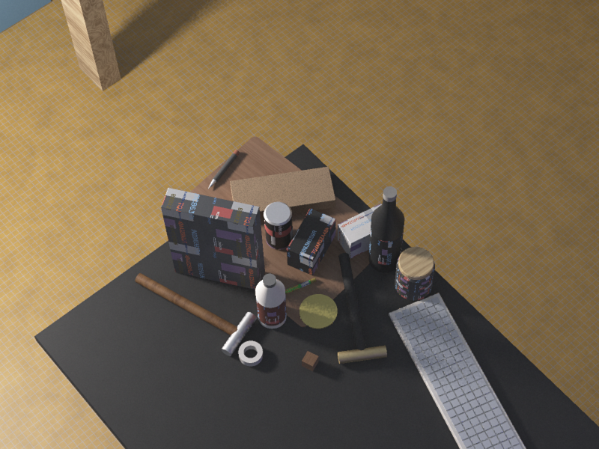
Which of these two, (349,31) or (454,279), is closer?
(454,279)

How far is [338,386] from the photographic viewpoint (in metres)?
2.803

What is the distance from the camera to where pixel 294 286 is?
9.591 feet

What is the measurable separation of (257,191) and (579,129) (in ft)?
5.178

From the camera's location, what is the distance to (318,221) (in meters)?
2.935

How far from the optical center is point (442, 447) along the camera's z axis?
8.935 ft

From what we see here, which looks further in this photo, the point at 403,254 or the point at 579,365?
the point at 579,365

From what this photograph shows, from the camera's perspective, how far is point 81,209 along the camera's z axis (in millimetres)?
4057

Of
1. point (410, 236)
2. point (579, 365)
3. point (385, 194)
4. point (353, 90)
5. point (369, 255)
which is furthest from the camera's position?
point (353, 90)

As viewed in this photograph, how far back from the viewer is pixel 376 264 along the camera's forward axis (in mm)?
2928

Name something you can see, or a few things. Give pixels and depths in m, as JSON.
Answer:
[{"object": "keyboard", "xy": [454, 376], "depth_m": 2.791}, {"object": "cube", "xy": [310, 361], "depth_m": 2.805}]

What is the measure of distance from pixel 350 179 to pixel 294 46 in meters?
0.595

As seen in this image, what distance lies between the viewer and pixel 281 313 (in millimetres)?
2832

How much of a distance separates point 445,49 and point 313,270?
1685mm

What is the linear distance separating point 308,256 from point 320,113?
1.427m

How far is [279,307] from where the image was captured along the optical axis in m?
2.799

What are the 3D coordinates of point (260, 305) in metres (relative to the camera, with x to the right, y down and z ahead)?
(-0.089, 0.184, 2.799)

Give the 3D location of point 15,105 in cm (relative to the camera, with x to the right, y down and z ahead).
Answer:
(-98.4, -41.4, 427.9)
